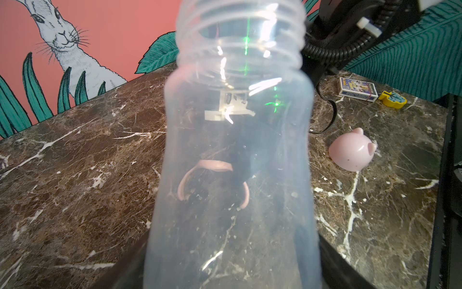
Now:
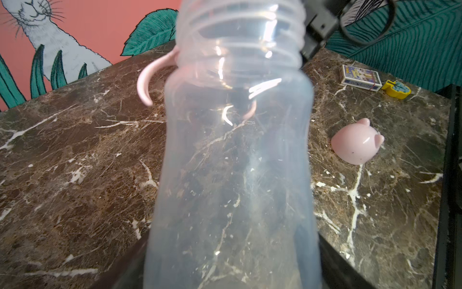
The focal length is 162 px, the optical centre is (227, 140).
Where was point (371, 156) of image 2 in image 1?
[366, 163]
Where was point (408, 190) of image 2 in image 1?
[403, 195]
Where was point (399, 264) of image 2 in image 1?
[394, 265]
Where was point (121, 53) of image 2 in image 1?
[136, 71]
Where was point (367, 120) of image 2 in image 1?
[361, 129]
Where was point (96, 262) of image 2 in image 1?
[115, 257]
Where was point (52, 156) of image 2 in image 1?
[77, 164]
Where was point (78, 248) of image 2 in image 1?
[100, 245]
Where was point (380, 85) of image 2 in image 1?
[376, 96]
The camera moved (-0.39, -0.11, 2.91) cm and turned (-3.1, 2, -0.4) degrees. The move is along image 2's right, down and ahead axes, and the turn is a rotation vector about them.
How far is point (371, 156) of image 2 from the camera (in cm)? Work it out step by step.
Same point in image 1: (366, 163)
Lens distortion: small
With the camera's turn undone = (366, 163) rotated by (3.1, -2, 0.4) degrees = (356, 155)
Parallax in x = 356 - 371 = -15 px
Pixels from centre = 356 - 227 = 129 px
Depth = (focal length * move right - pixels from centre * move ahead) / parallax = (162 * (-0.39) - 129 * 2.91) / (-15) = (-63.18 - 375.39) / (-15) = -438.57 / (-15) = 29.2 cm
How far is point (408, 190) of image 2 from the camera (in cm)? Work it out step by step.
Same point in image 1: (403, 195)
Lens distortion: small
With the camera's turn undone = (403, 195) rotated by (3.1, -2, 0.4) degrees = (388, 185)
Parallax in x = 388 - 408 = -20 px
Pixels from centre = 388 - 227 = 161 px
Depth = (focal length * move right - pixels from centre * move ahead) / parallax = (162 * (-0.39) - 161 * 2.91) / (-20) = (-63.18 - 468.51) / (-20) = -531.69 / (-20) = 26.6 cm
